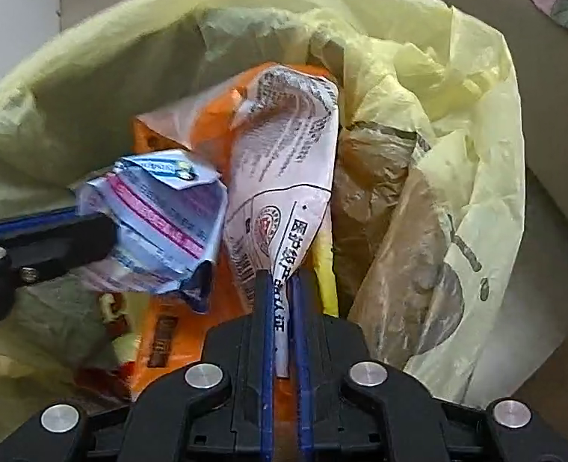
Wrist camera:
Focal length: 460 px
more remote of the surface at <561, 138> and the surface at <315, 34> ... surface at <561, 138>
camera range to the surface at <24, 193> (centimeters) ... 20.7
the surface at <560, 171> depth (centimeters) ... 51.8
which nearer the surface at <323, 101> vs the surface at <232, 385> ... surface at <232, 385>
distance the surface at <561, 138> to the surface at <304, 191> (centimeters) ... 50.0
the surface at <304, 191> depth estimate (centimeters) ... 13.0
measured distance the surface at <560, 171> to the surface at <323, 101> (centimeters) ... 50.9
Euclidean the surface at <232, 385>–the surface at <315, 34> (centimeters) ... 14.6
